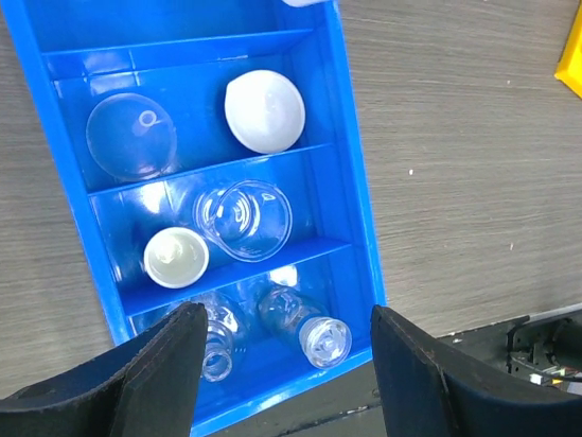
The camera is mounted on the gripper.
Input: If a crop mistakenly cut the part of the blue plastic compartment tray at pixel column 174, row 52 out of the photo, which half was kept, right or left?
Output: Right.
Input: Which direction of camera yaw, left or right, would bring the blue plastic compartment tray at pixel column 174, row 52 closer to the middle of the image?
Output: Left.
